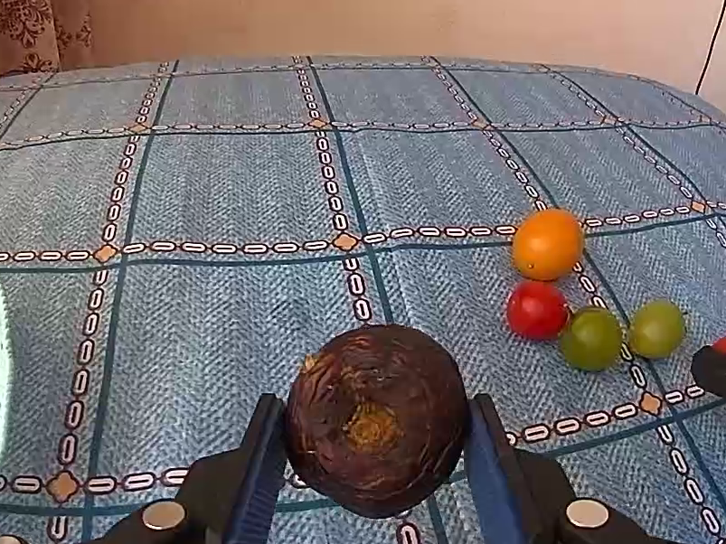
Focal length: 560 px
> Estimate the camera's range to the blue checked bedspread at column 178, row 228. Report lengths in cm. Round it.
28 cm.
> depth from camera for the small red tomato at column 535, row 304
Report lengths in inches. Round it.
10 in.
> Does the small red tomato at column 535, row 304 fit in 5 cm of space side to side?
Yes.
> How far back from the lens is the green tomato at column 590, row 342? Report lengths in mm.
230 mm.
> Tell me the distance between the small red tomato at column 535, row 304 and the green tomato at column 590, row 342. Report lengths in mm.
30 mm.
